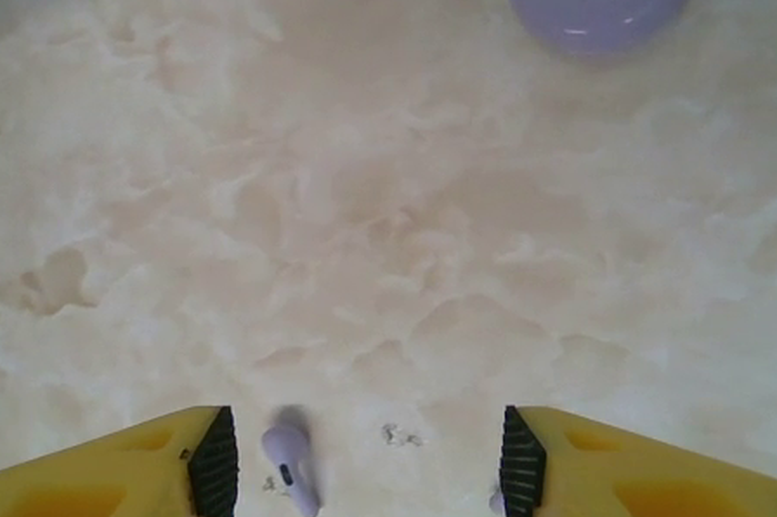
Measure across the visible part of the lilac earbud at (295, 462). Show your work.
Physical span ≈ 3.2 cm
Opposite edges: (274, 425), (320, 505)
Span in pixels = √((320 − 274)² + (505 − 425)²) = 92 px
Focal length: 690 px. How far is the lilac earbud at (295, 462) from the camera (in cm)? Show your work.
Depth = focal length × physical span ÷ span in pixels = 690 × 3.2 ÷ 92 = 24.0 cm
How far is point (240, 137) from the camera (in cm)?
25.3
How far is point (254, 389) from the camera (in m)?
0.248
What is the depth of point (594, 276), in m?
0.200
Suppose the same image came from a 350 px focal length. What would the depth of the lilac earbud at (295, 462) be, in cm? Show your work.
Depth = focal length × physical span ÷ span in pixels = 350 × 3.2 ÷ 92 = 12.2 cm
